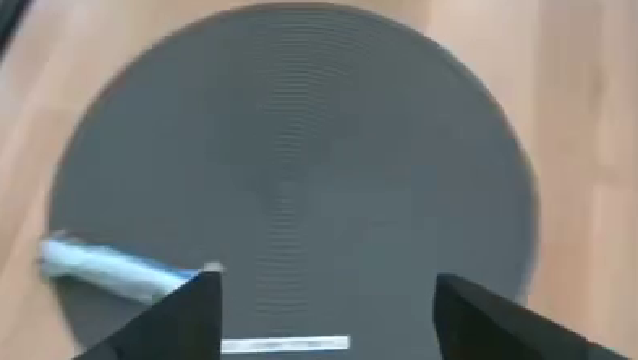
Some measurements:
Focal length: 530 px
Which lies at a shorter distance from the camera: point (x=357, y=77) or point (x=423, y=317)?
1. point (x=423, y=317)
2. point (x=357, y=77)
1
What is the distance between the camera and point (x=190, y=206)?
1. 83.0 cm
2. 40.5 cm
2
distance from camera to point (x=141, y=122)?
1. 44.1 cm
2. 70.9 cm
1
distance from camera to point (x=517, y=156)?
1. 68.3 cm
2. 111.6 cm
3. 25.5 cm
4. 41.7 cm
4
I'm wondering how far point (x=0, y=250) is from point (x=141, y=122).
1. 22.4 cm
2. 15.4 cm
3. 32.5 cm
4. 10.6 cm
2
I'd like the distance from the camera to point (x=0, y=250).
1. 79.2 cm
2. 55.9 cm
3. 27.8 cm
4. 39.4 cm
4
